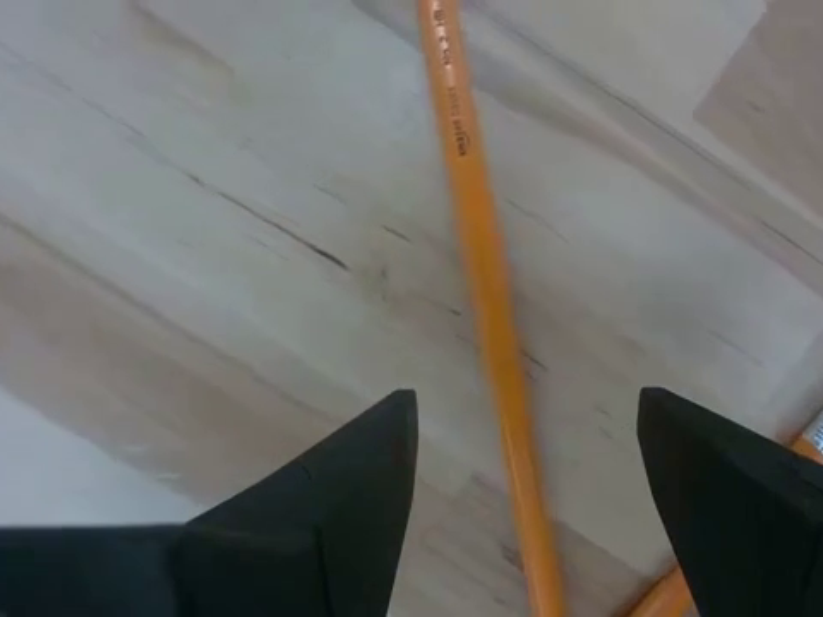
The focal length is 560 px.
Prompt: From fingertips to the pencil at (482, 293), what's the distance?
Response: 3 centimetres.

